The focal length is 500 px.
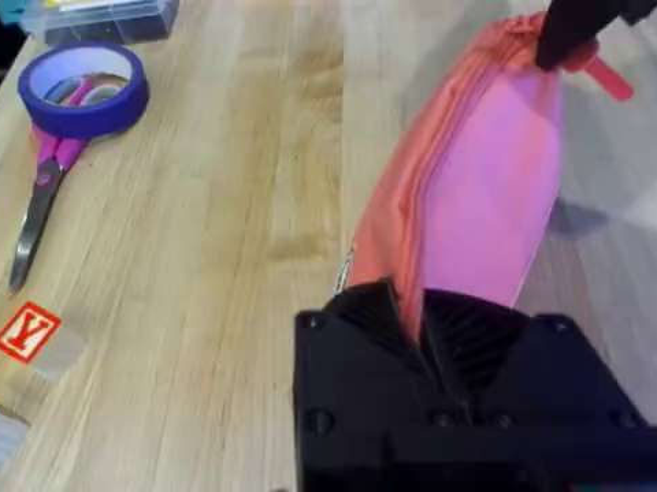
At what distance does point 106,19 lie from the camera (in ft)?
1.433

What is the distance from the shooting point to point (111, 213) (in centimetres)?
34.5

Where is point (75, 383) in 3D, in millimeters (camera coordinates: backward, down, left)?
(-277, 80, 146)

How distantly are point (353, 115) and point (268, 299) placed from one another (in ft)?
0.538

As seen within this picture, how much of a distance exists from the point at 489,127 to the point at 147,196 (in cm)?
24.1

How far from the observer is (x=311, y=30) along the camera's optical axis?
44.3 centimetres

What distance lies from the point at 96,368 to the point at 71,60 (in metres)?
0.274

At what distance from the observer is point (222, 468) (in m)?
0.248

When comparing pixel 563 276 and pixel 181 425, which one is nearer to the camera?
pixel 181 425

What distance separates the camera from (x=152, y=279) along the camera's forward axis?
0.312 m

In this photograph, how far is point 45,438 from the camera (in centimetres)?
26.1

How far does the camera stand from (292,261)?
31.2cm

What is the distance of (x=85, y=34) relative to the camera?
1.463 ft

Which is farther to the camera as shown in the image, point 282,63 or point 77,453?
point 282,63

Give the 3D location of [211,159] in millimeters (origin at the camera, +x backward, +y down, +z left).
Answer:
(-367, -65, 88)

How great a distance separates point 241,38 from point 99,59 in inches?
4.92

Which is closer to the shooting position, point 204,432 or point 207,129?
point 204,432
